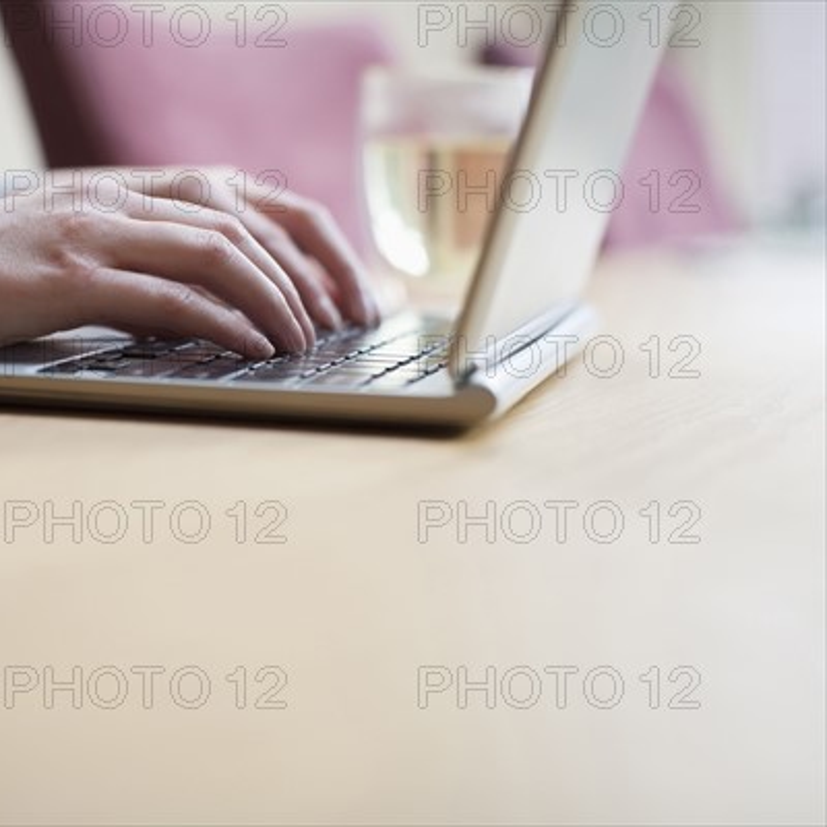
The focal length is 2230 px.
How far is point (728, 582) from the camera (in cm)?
46.9
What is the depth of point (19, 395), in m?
0.611
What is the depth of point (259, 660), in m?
0.442
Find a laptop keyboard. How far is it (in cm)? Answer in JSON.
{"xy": [280, 371], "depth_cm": 62.3}
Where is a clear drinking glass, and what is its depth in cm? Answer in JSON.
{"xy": [437, 166], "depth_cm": 103.6}
